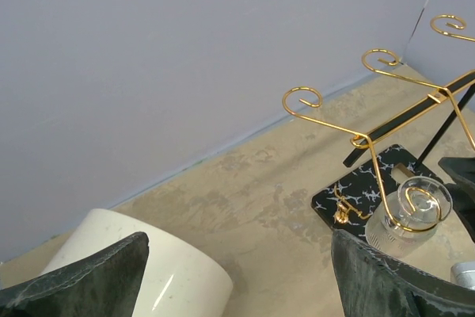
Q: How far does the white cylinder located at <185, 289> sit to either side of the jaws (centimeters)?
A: 7.0 cm left
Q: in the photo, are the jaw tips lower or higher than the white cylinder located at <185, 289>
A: higher
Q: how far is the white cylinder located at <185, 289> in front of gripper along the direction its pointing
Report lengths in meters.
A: 0.065 m
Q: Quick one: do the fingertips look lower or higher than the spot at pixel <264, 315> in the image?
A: higher
